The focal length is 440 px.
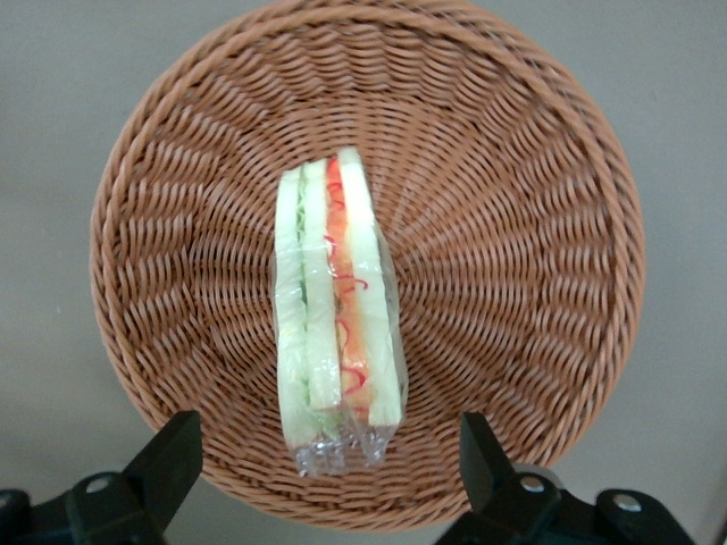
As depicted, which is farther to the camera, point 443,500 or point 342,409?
point 443,500

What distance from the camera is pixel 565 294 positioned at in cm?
25.6

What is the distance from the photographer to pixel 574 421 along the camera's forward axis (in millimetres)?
242

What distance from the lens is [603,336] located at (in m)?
0.235

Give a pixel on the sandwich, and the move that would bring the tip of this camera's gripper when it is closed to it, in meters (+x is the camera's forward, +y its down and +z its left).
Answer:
(336,307), offset (0.026, -0.040, 0.001)

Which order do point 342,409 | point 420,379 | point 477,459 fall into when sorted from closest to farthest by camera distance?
point 477,459 → point 342,409 → point 420,379

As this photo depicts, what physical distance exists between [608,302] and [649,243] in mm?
76

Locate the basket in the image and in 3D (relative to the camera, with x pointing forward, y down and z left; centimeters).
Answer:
[511, 227], at (26.3, -3.0, -8.7)

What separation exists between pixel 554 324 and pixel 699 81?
165mm

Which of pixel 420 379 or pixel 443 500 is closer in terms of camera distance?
pixel 443 500

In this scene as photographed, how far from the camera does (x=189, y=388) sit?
0.269m

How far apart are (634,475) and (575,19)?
30.1cm

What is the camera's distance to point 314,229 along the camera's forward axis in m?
0.212

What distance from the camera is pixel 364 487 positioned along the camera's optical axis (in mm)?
274

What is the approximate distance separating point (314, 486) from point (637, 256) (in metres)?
0.225

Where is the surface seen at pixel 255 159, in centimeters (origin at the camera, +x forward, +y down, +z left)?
(26.2, -7.1, 6.6)

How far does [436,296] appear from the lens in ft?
0.889

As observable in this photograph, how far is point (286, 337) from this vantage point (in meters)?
0.185

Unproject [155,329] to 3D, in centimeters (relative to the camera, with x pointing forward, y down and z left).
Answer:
(26.1, 3.1, 12.6)
